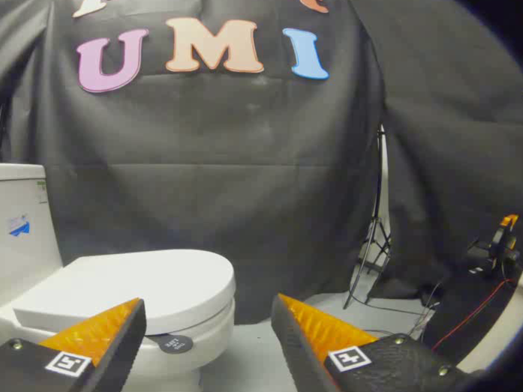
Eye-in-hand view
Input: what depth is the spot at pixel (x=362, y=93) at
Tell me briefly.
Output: Estimated at 920 mm.
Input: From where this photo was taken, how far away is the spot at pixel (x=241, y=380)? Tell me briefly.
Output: Approximately 568 mm.
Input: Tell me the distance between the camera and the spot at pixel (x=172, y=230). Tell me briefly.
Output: The camera is 805 mm from the spot at pixel (x=172, y=230).
